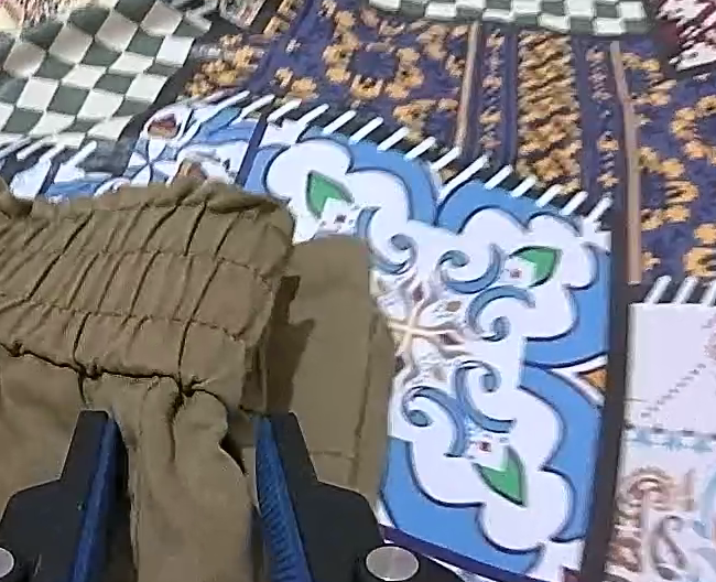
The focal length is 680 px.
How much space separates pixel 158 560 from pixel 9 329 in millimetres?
65

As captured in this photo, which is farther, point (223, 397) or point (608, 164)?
point (608, 164)

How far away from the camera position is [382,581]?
7.6 cm

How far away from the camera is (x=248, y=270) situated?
0.477ft

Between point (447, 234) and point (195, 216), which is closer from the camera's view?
point (195, 216)

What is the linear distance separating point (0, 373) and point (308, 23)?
231 mm

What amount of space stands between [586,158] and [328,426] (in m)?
0.164

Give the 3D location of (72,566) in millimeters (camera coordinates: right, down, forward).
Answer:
(-33, 34, 71)

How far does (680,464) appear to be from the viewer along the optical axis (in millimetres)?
185

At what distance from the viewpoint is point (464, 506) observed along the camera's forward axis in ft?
0.584

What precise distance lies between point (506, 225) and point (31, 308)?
0.159 m

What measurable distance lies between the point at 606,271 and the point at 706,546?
9.9cm

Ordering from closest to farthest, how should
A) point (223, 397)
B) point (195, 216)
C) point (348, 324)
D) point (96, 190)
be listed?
point (223, 397), point (195, 216), point (348, 324), point (96, 190)

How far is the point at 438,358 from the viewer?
205 mm

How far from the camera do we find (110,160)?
228mm

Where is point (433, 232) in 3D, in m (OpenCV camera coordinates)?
(0.026, -0.019, 0.227)

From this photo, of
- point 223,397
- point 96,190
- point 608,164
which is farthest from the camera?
point 608,164

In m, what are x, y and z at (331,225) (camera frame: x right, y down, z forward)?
(-0.009, -0.022, 0.224)

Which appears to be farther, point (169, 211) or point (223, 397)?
point (169, 211)

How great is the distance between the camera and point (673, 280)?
0.725 feet

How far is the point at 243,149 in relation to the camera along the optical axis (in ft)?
0.770

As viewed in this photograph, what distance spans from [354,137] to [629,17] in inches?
7.37

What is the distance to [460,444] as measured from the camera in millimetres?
189
